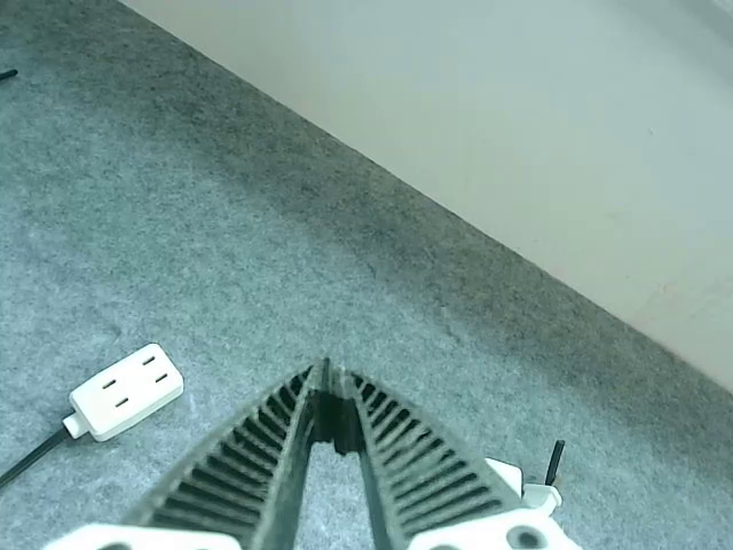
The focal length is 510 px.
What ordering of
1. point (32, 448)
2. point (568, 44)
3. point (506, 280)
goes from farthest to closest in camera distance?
point (506, 280) > point (568, 44) > point (32, 448)

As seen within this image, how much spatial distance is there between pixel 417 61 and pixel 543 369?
0.837 ft

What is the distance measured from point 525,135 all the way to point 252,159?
209mm

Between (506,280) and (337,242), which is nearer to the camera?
(337,242)

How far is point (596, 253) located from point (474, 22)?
8.45 inches

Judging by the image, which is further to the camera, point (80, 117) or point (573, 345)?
point (573, 345)

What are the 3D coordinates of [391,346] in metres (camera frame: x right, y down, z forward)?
(0.008, 0.050, 0.365)

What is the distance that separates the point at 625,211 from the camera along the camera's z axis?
1.334ft

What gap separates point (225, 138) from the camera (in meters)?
0.40

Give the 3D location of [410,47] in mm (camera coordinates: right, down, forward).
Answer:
(23, -165, 375)

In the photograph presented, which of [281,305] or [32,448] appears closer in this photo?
[32,448]

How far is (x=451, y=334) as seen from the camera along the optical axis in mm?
392

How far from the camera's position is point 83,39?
0.39 m

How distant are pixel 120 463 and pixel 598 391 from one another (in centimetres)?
34.9

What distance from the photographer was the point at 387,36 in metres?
0.38

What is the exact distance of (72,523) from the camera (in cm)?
24.6

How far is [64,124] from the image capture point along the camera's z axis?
0.35 meters

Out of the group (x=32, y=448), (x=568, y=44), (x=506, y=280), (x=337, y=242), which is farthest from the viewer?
(x=506, y=280)

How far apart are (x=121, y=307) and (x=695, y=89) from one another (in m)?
0.38

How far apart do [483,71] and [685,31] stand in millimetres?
124

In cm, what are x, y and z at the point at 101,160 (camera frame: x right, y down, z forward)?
(-18.6, -7.7, 34.8)

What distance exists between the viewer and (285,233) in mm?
377

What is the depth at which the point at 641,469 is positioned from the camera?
401 millimetres
